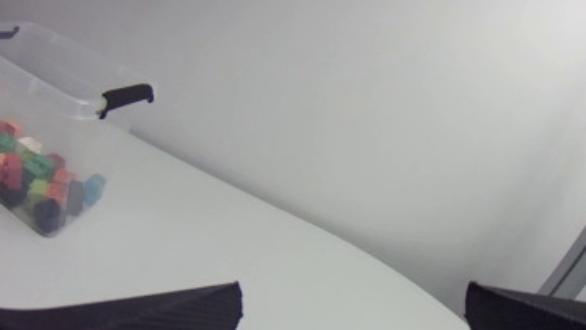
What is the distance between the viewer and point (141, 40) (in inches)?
27.18

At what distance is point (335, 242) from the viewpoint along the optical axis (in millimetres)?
724

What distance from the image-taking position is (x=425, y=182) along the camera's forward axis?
732 millimetres

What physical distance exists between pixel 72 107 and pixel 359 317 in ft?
1.535

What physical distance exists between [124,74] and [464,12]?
603 millimetres

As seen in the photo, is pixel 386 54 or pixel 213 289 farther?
pixel 386 54

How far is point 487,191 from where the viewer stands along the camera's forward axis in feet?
2.382

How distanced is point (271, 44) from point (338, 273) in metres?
0.433

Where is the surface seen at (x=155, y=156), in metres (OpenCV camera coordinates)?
(-0.271, -0.021, 0.697)

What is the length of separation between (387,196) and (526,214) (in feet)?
1.132

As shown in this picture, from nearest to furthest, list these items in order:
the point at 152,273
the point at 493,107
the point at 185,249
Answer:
the point at 152,273 → the point at 185,249 → the point at 493,107

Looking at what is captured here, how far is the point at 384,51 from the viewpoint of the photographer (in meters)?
0.665

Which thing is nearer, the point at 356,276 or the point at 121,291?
the point at 121,291

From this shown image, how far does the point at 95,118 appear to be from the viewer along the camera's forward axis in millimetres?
329

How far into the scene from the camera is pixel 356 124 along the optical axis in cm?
70.9

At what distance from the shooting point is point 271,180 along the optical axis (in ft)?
2.473

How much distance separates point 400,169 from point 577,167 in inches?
17.53

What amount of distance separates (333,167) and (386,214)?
0.153m

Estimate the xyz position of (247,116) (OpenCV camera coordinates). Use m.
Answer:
(-0.090, -0.094, 0.720)

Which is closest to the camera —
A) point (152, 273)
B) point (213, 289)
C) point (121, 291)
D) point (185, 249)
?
point (213, 289)

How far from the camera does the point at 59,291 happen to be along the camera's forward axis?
31.1 cm

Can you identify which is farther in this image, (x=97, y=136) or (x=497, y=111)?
(x=497, y=111)

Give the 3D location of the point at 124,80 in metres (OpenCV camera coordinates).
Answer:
(-0.231, -0.116, 0.461)
